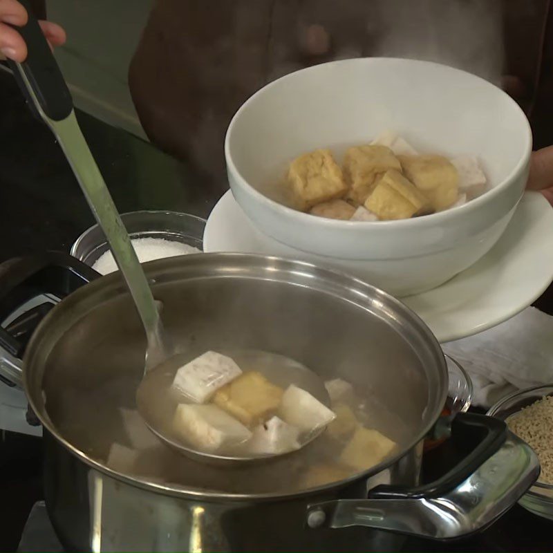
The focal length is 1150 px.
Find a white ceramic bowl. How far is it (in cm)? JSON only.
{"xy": [359, 120], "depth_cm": 73.6}
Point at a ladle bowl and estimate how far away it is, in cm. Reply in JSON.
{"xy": [248, 360], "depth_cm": 64.1}
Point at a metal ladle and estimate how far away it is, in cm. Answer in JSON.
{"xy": [98, 197], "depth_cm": 58.9}
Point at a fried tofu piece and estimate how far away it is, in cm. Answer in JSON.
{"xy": [249, 398], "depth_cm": 59.6}
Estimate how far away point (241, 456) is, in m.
0.560
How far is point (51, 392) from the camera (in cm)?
56.8
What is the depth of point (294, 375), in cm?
63.5
